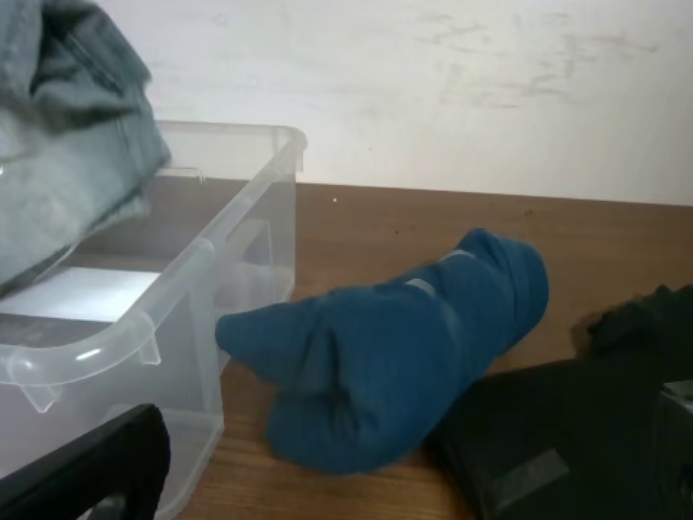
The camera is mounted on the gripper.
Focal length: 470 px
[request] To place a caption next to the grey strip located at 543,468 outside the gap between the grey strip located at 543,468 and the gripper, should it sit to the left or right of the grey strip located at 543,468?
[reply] Right.
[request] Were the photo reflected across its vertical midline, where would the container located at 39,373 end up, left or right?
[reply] Right.
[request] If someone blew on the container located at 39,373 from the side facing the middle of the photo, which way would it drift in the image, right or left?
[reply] Left.
